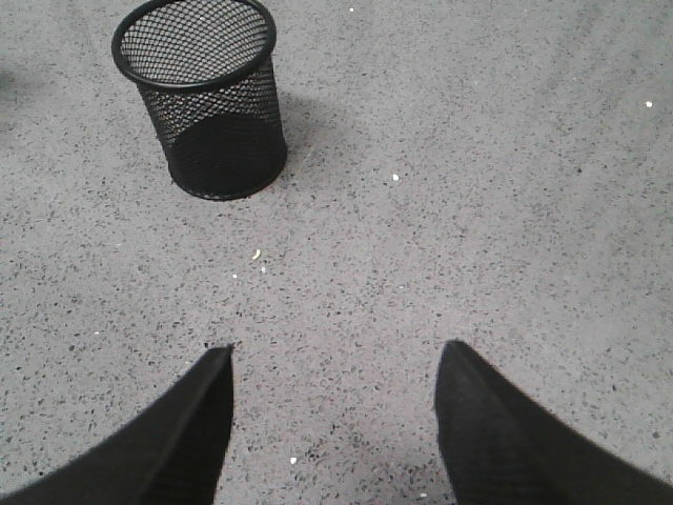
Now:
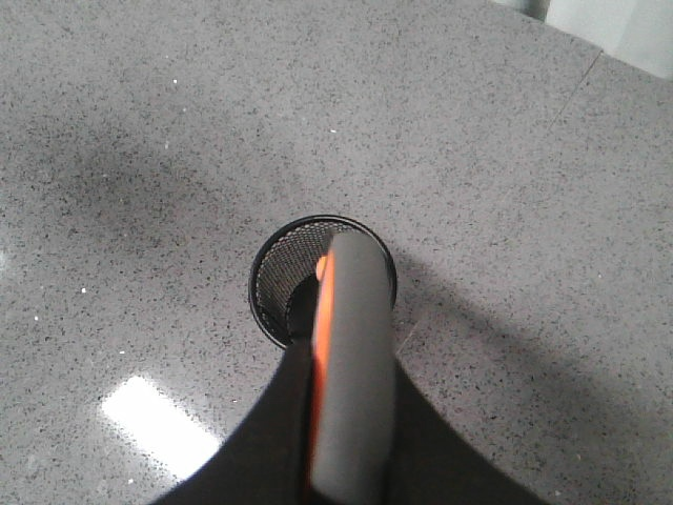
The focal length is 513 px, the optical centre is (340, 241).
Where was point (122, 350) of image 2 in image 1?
out of view
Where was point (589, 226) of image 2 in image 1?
[459, 53]
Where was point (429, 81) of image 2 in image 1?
out of view
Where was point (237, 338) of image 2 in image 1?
[115, 190]
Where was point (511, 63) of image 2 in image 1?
out of view
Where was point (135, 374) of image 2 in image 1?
out of view
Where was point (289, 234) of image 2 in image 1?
[155, 12]
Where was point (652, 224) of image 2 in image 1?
[512, 44]
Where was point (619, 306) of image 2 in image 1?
[501, 103]
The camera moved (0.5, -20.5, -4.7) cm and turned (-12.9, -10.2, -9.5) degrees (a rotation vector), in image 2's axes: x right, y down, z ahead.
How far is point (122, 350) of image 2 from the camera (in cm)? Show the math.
In image 1: out of view, so can't triangulate
Estimated depth: about 39.9 cm
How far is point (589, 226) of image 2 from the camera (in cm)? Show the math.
In image 1: (459, 53)
Lens distortion: small
Corrected for the turn = (459, 53) rotated by (12.9, 10.2, 9.5) degrees = (629, -76)
Shift in y = -76 - 226 = -302 px
Pixels from centre = -76 - 241 = -317 px
Depth = (focal length * move down - pixels from centre * move ahead) / shift = (513 * (-20.5) - (-317) * (-4.7)) / (-302) = (-10516.5 - 1489.9) / (-302) = -12006.4 / (-302) = 39.8 cm
